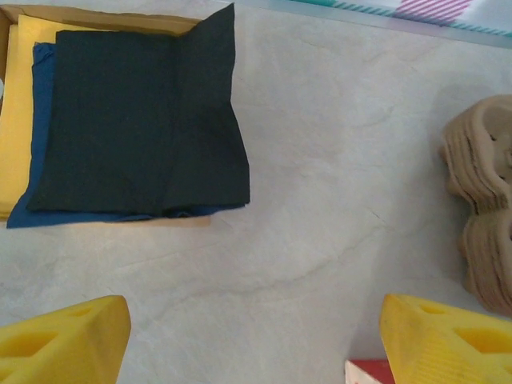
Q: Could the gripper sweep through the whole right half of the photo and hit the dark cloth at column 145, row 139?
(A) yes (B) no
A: B
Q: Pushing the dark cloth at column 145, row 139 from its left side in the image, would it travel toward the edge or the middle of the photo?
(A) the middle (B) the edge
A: A
